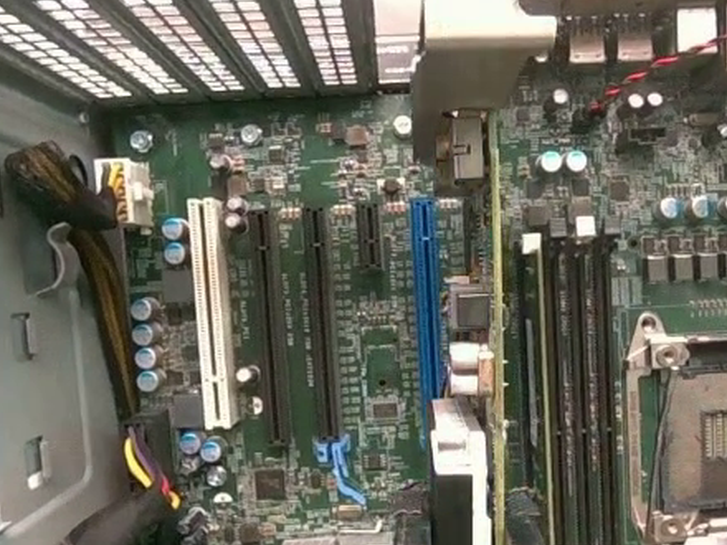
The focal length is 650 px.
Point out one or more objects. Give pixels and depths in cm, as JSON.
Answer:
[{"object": "motherboard", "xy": [377, 390], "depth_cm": 25.5}, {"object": "thin dark gpu", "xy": [456, 481], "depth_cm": 12.4}]

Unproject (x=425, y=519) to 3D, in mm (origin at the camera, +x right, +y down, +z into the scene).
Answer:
(13, 51, 131)

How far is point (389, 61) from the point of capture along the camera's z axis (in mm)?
223

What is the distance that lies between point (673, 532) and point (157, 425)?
20.6cm

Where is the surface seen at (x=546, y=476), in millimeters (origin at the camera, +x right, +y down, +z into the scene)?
(65, 72, 222)

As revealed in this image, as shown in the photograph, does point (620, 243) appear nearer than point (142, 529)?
No

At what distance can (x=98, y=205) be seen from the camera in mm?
204

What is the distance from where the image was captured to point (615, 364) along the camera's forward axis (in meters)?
0.25

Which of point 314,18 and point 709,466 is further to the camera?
point 709,466

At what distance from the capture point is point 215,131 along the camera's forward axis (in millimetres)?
260

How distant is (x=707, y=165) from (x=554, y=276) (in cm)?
7.7

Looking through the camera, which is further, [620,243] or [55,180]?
[620,243]

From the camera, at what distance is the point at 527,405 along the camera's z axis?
249mm

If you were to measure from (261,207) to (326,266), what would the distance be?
3.5 cm

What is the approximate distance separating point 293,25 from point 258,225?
8.5 centimetres

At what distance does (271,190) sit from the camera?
0.26m

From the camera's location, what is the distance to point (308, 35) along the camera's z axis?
19.3 cm

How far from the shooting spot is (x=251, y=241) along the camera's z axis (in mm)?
253
